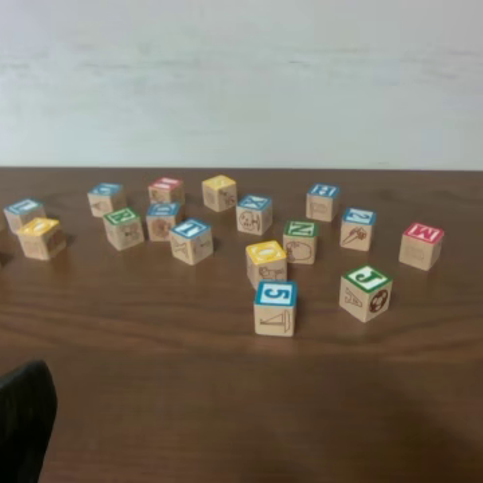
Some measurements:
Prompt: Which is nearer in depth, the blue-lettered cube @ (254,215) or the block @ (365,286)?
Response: block

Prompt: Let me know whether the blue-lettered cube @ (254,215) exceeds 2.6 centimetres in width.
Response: yep

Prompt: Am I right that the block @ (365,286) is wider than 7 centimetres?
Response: nope

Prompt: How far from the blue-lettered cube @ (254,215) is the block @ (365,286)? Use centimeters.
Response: 15.9

